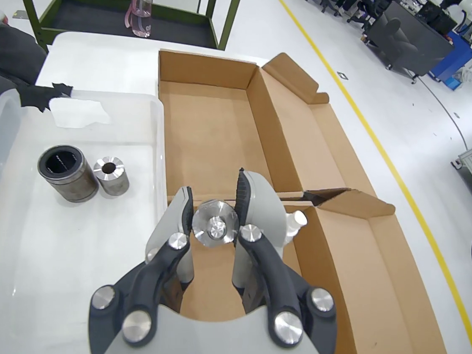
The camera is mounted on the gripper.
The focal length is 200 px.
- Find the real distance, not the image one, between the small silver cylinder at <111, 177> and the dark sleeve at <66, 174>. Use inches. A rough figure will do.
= 2
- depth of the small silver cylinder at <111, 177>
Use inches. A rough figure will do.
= 11
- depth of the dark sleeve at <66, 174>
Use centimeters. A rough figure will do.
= 24
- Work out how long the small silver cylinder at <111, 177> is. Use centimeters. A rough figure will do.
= 6
